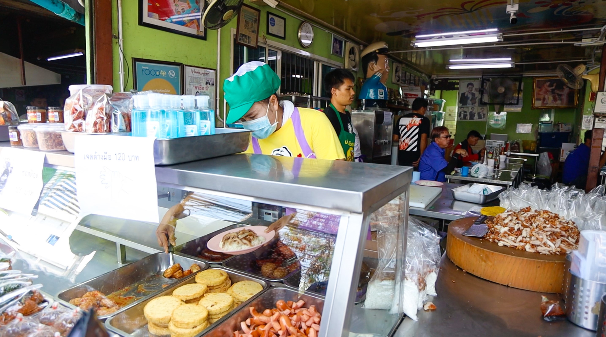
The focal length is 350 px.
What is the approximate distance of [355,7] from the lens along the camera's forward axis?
5.00 meters

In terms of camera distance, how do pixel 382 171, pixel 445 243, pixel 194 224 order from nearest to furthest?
pixel 382 171 → pixel 194 224 → pixel 445 243

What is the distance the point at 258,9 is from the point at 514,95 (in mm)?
10088

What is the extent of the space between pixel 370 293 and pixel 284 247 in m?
0.47

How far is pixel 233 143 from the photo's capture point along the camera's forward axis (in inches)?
50.5

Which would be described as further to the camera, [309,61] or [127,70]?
[309,61]

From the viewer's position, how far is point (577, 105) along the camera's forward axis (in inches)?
437

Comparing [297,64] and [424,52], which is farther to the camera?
[424,52]

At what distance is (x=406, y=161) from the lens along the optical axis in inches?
253

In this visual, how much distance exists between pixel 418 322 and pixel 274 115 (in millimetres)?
1369

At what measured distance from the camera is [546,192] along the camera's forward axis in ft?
7.59

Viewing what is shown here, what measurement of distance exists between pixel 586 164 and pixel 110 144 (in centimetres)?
831

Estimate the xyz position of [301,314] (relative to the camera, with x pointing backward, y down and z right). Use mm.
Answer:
(-1176, 490, -5)

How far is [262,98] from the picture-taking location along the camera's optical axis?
6.40 ft

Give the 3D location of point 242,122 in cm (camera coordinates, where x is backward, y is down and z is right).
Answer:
(-209, -27, -36)

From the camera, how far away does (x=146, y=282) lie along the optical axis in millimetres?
1491

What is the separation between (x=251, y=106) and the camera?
194 cm

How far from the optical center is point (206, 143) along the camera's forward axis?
115 cm

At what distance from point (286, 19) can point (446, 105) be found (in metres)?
10.4

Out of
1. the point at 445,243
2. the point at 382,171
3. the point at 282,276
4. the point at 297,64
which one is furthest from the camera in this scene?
the point at 297,64

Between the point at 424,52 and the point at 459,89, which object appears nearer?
the point at 424,52

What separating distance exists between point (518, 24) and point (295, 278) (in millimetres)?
6495

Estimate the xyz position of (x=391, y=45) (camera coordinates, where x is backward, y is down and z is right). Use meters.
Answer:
(-7.88, -2.75, 1.99)
